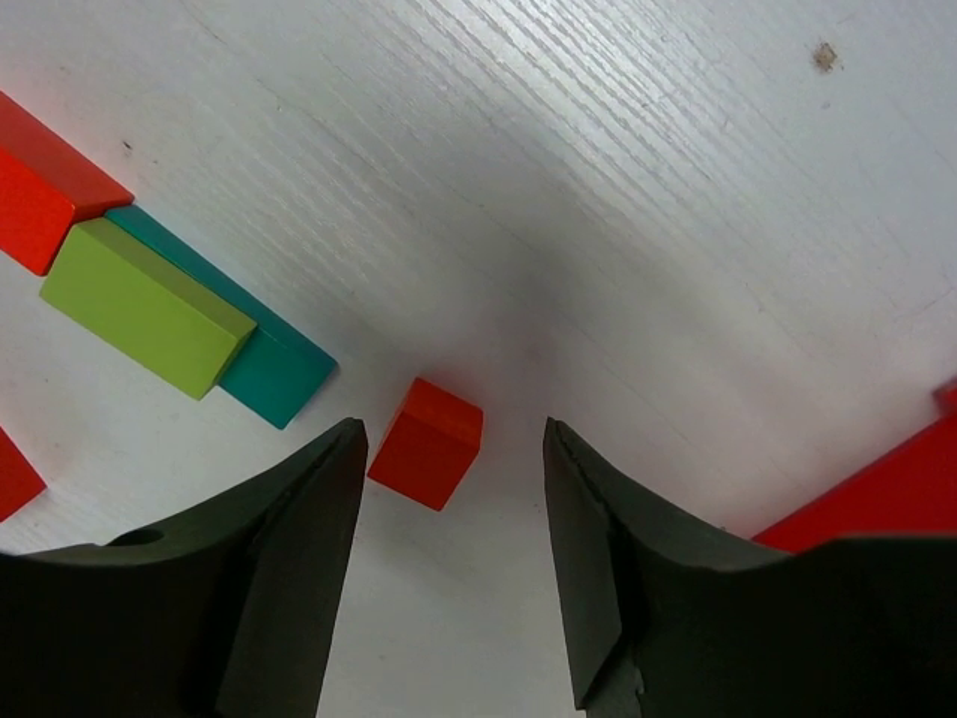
Considering the green bar at <108, 280> and the red cube at <429, 448>, the object farther from the gripper's fingertips is the green bar.
The horizontal direction the green bar at <108, 280> must move in the image to reach the teal bar at <277, 373> is right.
